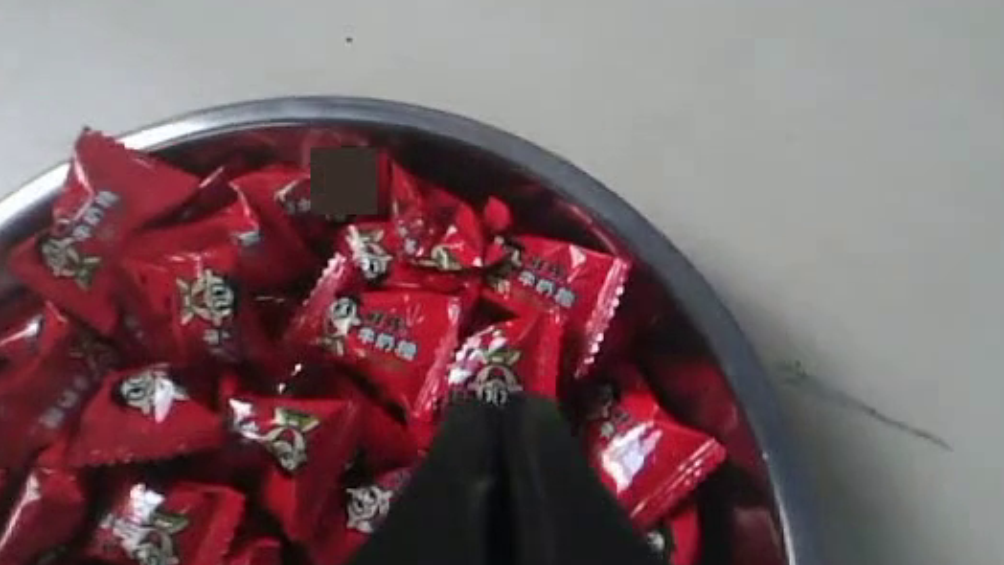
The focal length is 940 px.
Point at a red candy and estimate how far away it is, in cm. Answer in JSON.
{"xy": [119, 186], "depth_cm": 23.0}
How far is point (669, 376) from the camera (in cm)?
22.6
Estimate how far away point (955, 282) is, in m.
0.243
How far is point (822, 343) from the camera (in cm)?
24.0
